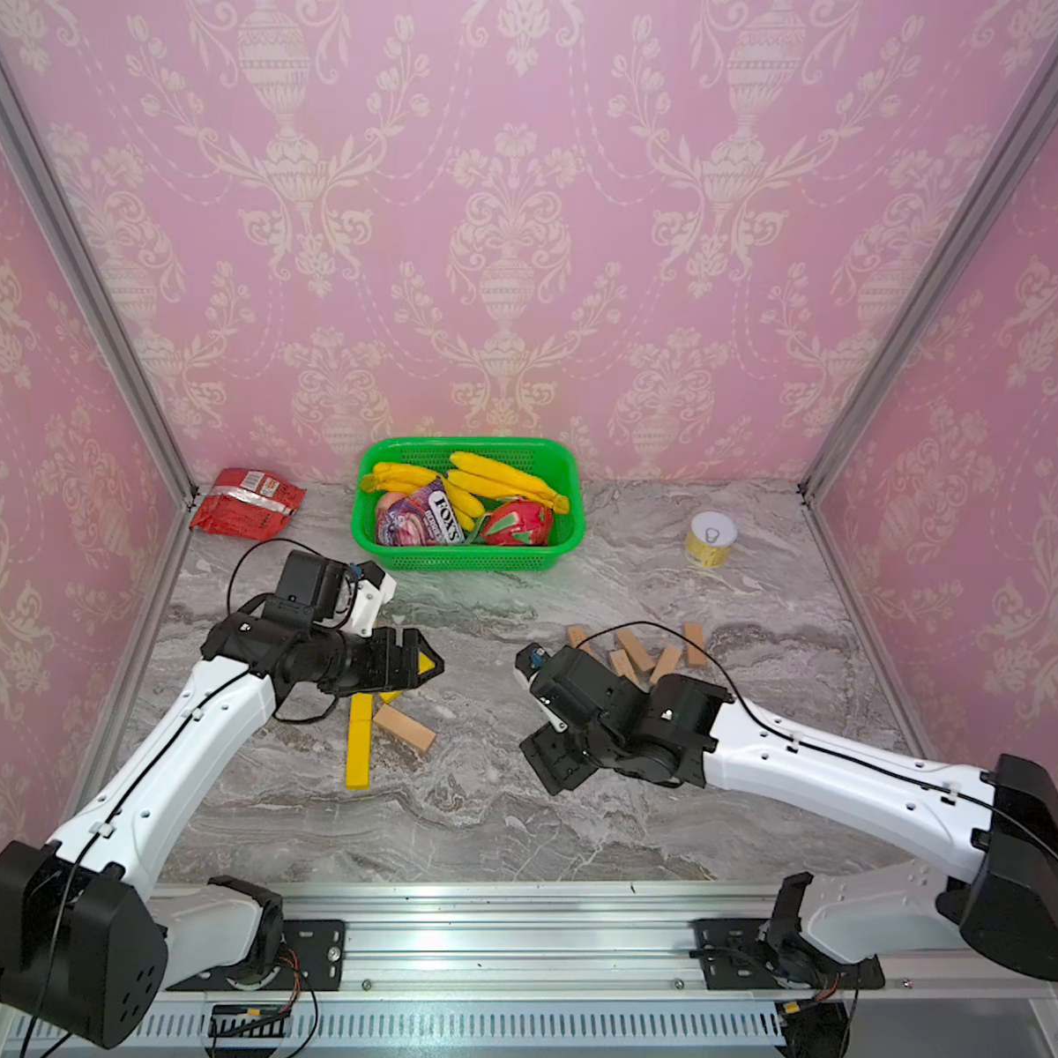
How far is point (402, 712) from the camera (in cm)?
93.9
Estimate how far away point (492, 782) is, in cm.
88.6
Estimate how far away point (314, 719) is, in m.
0.686
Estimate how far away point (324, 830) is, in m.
0.849
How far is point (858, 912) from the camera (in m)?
0.571
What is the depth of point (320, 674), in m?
0.657
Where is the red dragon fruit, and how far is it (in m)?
(525, 524), 1.059 m
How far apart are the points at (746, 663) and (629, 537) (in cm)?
29.0
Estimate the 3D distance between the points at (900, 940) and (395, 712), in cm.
61.0
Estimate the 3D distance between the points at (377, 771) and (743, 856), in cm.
48.4
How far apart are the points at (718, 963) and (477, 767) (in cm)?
35.5
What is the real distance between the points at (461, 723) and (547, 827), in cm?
18.1
